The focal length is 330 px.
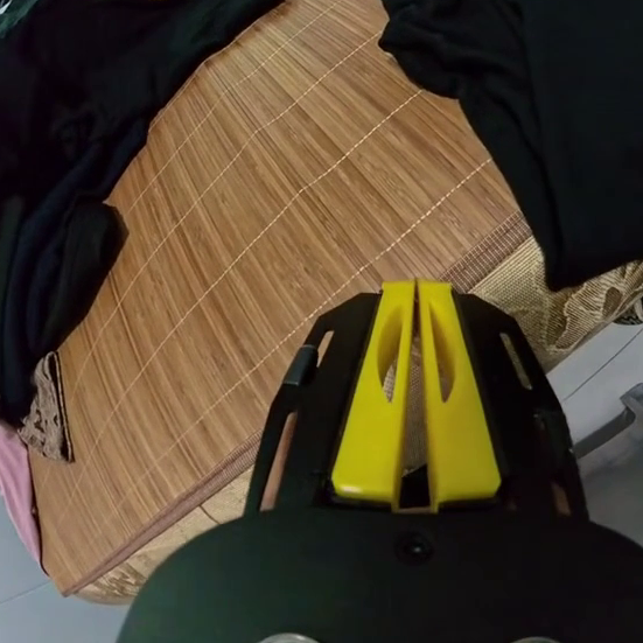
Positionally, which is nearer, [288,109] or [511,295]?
[511,295]

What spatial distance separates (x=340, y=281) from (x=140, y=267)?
0.740ft

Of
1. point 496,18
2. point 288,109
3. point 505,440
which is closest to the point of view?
point 505,440

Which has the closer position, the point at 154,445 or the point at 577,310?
the point at 577,310

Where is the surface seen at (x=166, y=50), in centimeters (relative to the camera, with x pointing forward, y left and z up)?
(32.1, 22.8, 33.0)

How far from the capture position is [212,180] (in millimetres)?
281

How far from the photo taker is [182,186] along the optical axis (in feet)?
0.982

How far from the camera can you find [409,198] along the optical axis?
0.201 meters

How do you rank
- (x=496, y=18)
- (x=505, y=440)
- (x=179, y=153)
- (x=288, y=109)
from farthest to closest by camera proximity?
(x=179, y=153) > (x=288, y=109) > (x=496, y=18) > (x=505, y=440)

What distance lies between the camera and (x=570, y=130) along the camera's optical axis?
0.136 meters

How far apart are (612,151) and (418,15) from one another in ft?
0.552

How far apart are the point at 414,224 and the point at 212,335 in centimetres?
18.2

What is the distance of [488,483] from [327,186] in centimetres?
21.7

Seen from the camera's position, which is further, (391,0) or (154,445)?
(154,445)

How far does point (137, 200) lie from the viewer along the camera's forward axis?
13.14 inches

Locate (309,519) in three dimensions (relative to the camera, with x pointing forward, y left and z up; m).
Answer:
(0.055, 0.004, -0.036)

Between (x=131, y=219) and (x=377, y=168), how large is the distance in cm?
28.2

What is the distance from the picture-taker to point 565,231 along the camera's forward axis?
0.146 metres

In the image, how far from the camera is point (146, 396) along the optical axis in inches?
12.26

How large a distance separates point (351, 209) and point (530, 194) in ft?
0.390

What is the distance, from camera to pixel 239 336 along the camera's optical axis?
0.259m

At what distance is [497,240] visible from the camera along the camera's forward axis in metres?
0.175

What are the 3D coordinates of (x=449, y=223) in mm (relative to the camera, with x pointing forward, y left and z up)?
(189, -79, 62)
